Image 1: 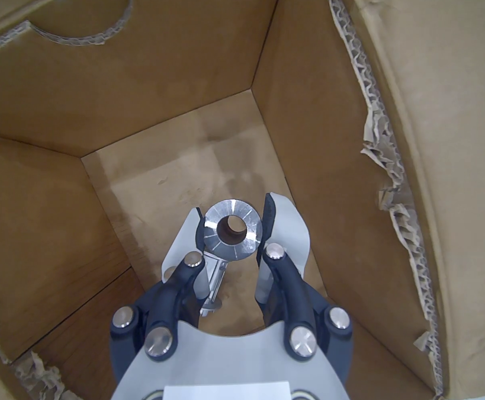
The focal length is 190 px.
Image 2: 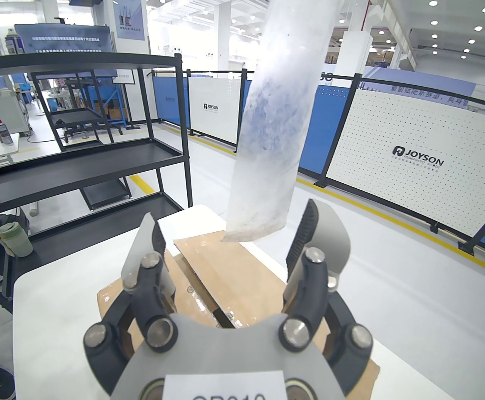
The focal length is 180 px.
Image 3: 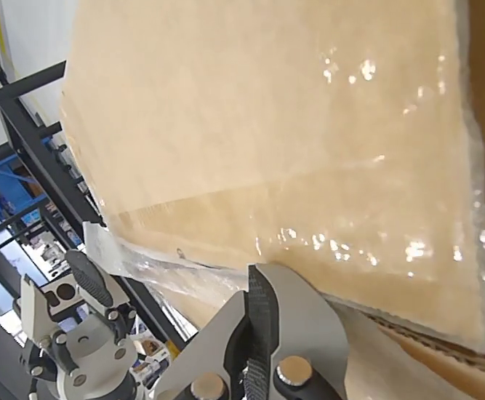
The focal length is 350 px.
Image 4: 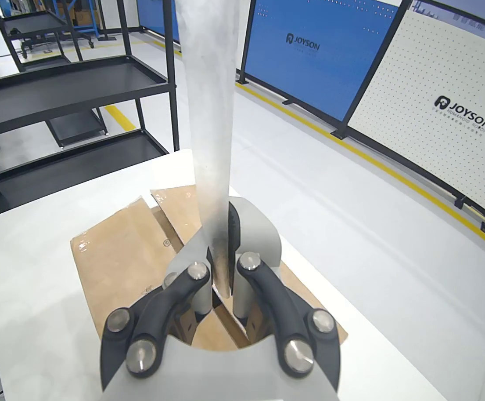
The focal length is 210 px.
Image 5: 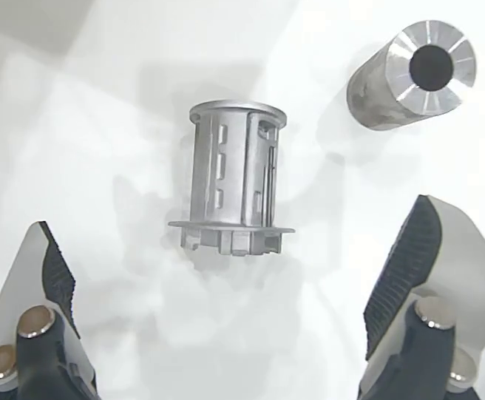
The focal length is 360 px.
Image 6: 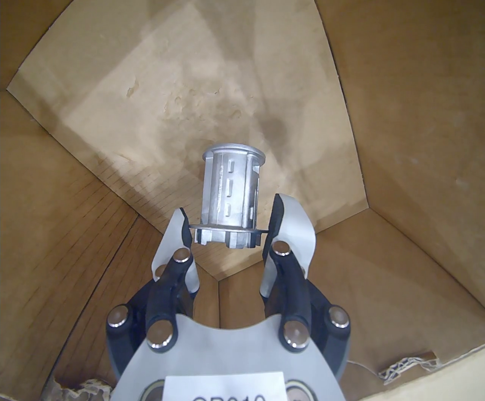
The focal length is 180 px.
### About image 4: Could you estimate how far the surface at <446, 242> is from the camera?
145.8 centimetres.

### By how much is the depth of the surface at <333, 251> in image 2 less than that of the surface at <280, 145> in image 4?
184.6 centimetres.

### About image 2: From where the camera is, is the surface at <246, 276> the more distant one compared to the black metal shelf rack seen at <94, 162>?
No.

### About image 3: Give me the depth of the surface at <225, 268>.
16.2 centimetres.

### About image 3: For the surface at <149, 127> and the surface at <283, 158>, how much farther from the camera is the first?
6.6 centimetres.

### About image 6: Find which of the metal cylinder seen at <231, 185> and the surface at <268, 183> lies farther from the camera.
The surface at <268, 183>.

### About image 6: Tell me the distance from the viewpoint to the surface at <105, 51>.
11.7 centimetres.

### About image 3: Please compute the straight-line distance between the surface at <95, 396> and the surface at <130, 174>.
20.0 centimetres.

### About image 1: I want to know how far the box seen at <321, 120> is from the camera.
13.1 centimetres.

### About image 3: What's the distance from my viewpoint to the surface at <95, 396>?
28.0 centimetres.

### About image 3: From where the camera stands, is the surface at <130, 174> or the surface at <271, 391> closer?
The surface at <271, 391>.

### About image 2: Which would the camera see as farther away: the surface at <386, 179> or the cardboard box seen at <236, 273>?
The surface at <386, 179>.

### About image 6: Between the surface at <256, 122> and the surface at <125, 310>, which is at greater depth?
The surface at <256, 122>.

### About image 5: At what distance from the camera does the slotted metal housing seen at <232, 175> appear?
15.4 centimetres.

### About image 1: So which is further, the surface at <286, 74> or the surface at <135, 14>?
The surface at <286, 74>.

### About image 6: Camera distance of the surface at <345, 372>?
13.0 centimetres.

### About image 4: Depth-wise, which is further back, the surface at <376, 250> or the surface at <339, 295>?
The surface at <376, 250>.

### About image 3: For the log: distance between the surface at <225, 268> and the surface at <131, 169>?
9.1 centimetres.

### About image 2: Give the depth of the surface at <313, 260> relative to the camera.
7.9 centimetres.

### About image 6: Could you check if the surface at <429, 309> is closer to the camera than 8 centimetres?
No.

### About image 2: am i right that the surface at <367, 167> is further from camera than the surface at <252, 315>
Yes.

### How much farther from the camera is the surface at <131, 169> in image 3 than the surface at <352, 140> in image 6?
4.9 centimetres.

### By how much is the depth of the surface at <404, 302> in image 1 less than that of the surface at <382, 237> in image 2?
139.7 centimetres.

